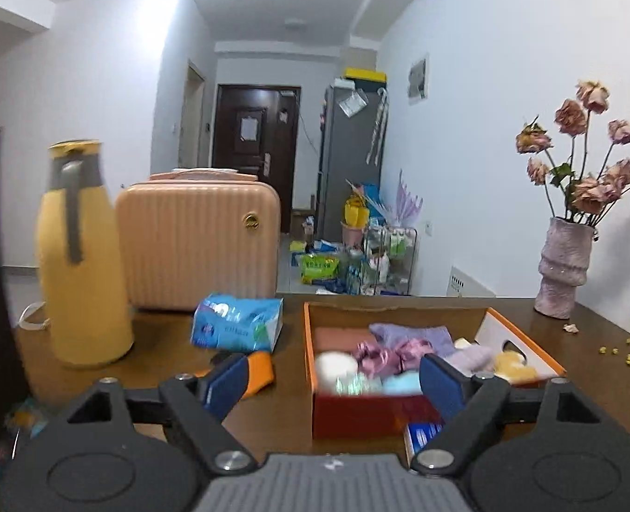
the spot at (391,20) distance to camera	2.69 m.
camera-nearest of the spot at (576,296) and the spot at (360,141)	The spot at (576,296).
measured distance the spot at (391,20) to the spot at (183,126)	2.42 m.
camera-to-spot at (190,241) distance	0.56 m.
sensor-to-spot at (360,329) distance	0.53 m.
